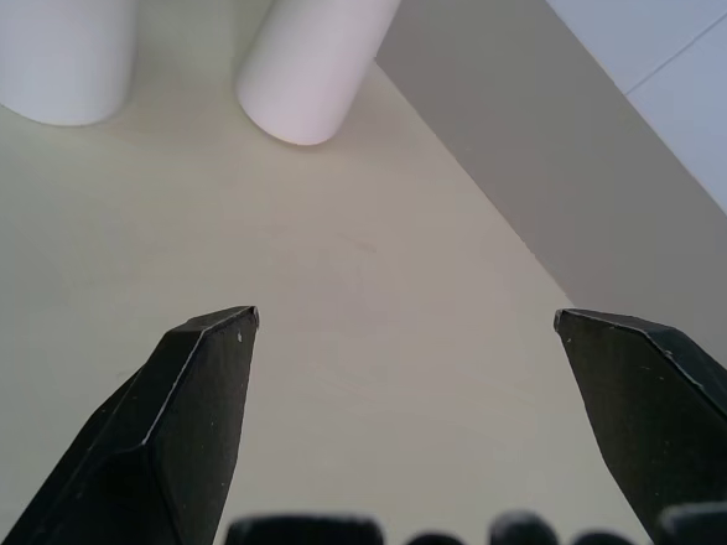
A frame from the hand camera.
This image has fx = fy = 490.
Distance from the spot at 201,494 to the spot at 248,361? (in cm)
3.1 centimeters
Work out how far the spot at 642,52 is from the camera's viewpoint. (in cm)
63.1 centimeters
How far is the spot at 642,323 away from the spot at 94,5? (in cm)
26.4 centimeters
Distance from the spot at 642,52 to the spot at 602,411? (in cm)
70.6 centimeters
